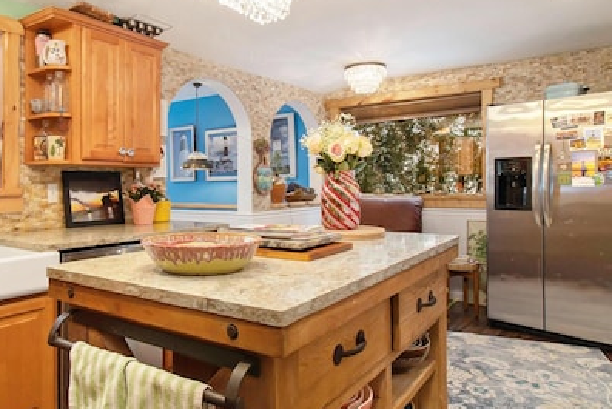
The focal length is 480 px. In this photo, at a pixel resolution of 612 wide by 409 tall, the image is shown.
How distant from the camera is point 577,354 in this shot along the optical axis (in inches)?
145

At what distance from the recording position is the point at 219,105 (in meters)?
6.61

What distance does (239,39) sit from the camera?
3.76m

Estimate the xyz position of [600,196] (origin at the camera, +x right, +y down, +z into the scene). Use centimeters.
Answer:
(208, -5, 379)

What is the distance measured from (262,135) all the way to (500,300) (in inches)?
105

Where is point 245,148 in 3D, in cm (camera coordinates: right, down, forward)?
(-63, -57, 490)

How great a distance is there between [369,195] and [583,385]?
2.91 meters

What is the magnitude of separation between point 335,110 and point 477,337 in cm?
299

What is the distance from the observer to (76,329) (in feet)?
4.26

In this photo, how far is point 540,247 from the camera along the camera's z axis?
403cm

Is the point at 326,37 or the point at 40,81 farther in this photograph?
the point at 326,37

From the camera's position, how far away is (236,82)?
464cm

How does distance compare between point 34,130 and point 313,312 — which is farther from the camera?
point 34,130

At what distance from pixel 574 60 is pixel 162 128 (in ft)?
11.8

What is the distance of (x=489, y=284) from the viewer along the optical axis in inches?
169

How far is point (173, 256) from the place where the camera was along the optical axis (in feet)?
3.92

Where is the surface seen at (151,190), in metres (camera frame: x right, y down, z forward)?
(-1.11, -0.10, 3.33)

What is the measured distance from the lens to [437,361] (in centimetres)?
207

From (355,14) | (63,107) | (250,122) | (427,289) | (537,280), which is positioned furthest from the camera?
(250,122)

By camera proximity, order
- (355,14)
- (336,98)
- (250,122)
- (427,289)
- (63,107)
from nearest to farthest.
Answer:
(427,289)
(63,107)
(355,14)
(250,122)
(336,98)

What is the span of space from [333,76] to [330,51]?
90 cm

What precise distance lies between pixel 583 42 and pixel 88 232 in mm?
4133

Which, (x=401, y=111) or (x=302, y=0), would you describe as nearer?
(x=302, y=0)
